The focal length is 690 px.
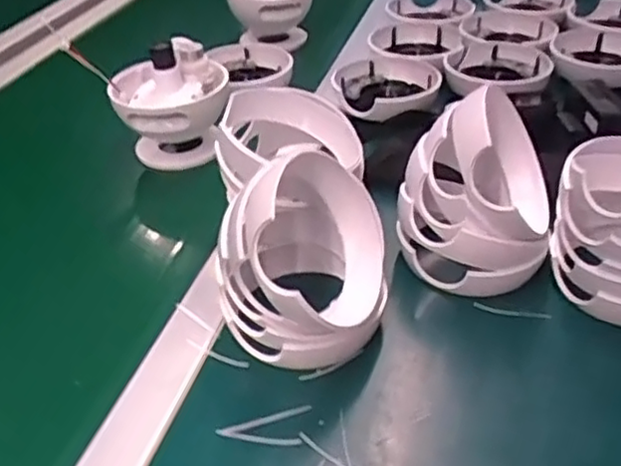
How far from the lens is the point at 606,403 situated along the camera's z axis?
428 millimetres

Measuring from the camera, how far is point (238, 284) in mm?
443

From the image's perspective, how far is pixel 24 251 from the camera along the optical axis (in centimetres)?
82.4

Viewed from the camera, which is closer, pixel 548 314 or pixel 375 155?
pixel 548 314

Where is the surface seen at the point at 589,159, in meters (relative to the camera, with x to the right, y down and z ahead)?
(0.207, -0.054, 0.507)

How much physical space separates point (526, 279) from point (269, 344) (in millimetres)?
199

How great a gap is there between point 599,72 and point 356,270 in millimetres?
460

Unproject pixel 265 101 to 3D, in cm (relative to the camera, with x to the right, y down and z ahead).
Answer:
(-3.8, -11.2, 58.4)

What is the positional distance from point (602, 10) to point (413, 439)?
780 millimetres

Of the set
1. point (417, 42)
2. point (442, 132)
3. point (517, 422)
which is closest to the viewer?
point (517, 422)

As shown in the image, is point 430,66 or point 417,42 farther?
point 417,42

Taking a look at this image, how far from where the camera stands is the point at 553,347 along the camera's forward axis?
468 millimetres

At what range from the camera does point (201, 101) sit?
0.642 meters

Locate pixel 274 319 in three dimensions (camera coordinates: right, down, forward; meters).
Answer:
(-0.023, 0.055, 0.435)

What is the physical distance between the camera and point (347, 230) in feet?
1.582

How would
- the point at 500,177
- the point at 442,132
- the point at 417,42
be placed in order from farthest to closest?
the point at 417,42, the point at 500,177, the point at 442,132

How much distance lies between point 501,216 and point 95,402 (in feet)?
2.147

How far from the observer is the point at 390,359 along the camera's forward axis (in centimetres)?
46.4

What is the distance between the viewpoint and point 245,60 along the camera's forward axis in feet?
2.748

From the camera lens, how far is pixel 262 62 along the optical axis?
33.29 inches

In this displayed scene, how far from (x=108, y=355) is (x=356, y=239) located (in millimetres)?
545

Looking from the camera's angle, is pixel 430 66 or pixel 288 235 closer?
pixel 288 235

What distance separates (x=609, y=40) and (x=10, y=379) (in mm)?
867
